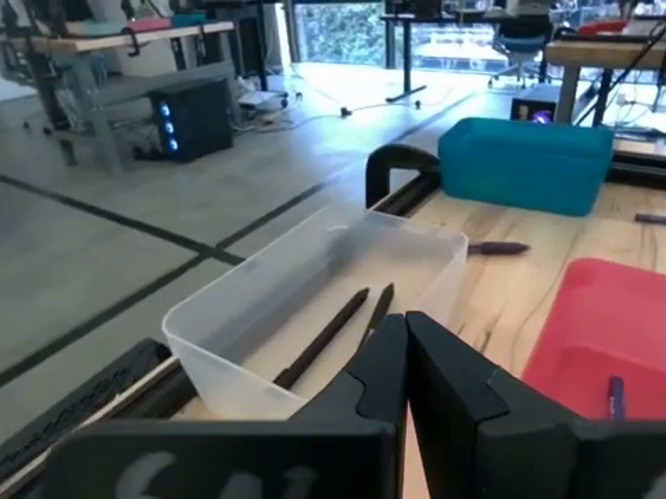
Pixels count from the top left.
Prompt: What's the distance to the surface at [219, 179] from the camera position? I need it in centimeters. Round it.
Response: 294 centimeters

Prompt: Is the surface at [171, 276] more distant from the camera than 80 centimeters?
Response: yes

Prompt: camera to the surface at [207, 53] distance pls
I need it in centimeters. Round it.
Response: 362 centimeters

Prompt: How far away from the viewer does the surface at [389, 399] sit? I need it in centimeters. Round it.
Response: 6 centimeters

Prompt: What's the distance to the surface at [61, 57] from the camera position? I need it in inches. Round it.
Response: 120 inches

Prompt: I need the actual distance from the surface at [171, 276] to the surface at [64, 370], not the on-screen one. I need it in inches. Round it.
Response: 22 inches

